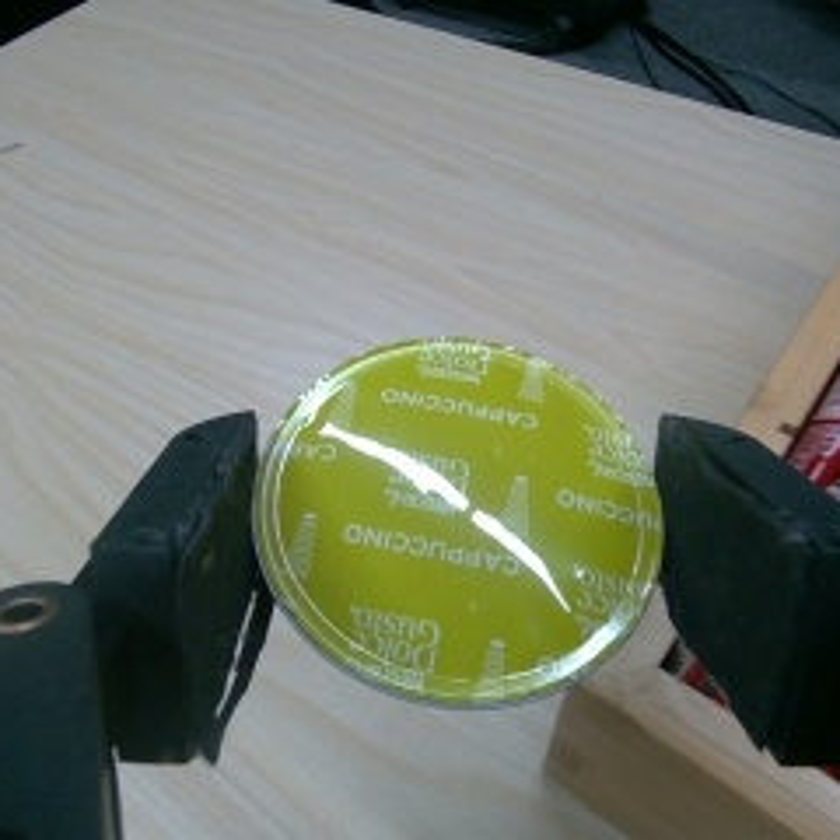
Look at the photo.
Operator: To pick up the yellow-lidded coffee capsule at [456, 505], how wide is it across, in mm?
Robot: 49
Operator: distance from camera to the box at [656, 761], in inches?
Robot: 5.8
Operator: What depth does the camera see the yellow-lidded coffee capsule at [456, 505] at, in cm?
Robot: 9.2
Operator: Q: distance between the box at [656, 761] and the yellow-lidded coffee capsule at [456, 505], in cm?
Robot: 8.9
